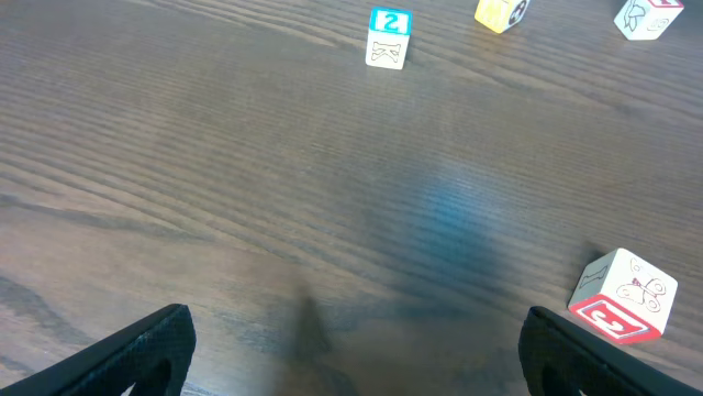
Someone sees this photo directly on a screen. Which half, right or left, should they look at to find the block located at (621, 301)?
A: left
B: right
B: right
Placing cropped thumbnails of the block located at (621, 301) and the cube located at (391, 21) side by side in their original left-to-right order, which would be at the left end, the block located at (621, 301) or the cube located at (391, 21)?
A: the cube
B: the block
A: the cube
